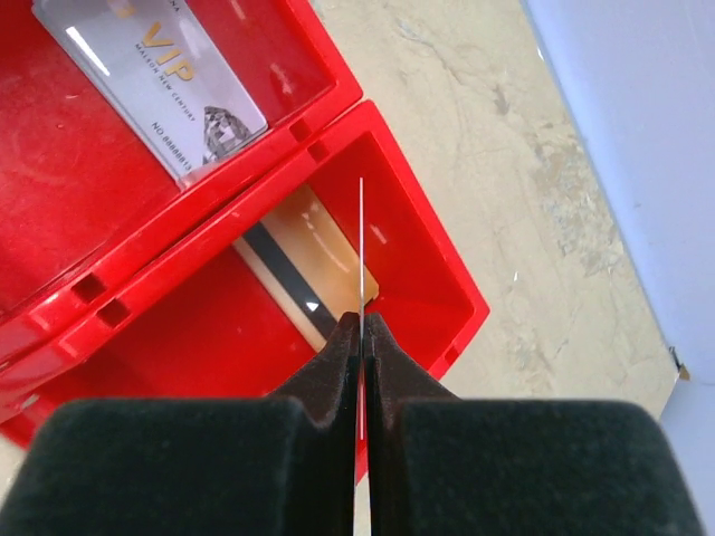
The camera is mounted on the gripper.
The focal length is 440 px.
I'd like to know which is nearer the camera: point 249,310 or point 101,193.

point 101,193

Which is closer to where the photo was taken from, point 362,327 or point 245,163?

point 362,327

Tell me how far into the scene point 172,494 sits, measured from the camera. No need to be exact.

3 cm

Out of point 292,173 and point 394,220, which is closer in?

point 292,173

